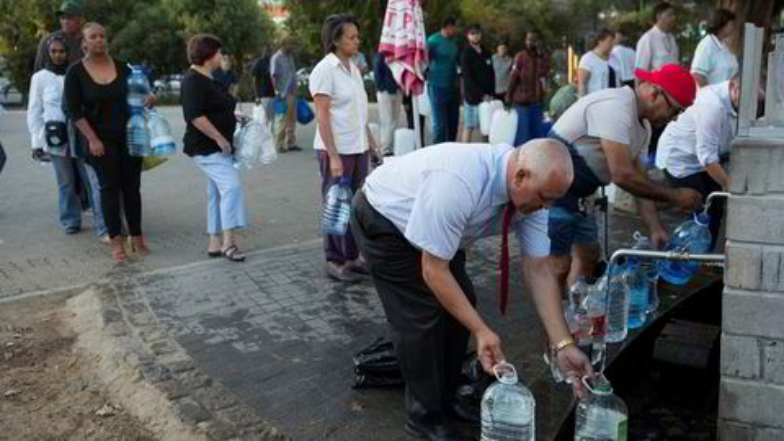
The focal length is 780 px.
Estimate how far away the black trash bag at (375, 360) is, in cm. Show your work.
Edges: (381, 338), (380, 388)
Physical size ~ 24.9 cm
Apparent size = sqrt((381 - 380)**2 + (388 - 338)**2) = 50 px
Distance from the camera = focal length * physical size / apparent size = 780 * 24.9 / 50 = 388.4 cm
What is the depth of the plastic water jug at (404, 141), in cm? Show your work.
Edges: (403, 127), (403, 154)
Physical size ~ 28.9 cm
Apparent size = 154 - 127 = 27 px
Distance from the camera = focal length * physical size / apparent size = 780 * 28.9 / 27 = 834.9 cm
